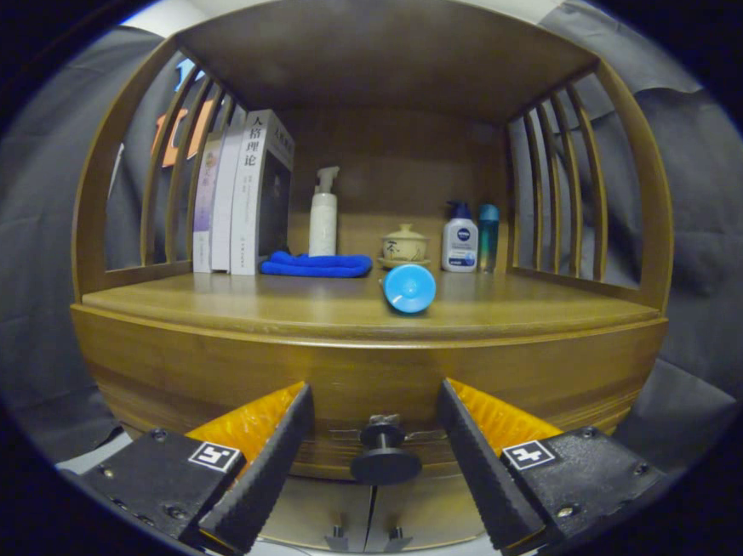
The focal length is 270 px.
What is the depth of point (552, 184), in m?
0.332
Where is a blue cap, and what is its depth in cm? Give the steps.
Position in the image: (408, 281)
Edge pixels: (384, 288), (435, 288)
Size in the image = 435 − 384 = 51 px
Actual size ≈ 3.2 cm
Distance = focal length × actual size ÷ size in the image = 270 × 3.2 ÷ 51 = 16.9 cm
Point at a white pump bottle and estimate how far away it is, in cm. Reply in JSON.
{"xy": [325, 205], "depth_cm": 43.0}
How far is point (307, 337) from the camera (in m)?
0.141
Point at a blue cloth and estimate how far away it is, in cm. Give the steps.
Position in the image: (284, 264)
Edge pixels: (264, 262), (370, 267)
Size in the image = √((370 − 264)² + (267 − 262)²) = 106 px
Actual size ≈ 14.0 cm
Distance = focal length × actual size ÷ size in the image = 270 × 14.0 ÷ 106 = 35.7 cm
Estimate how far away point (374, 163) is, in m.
0.466
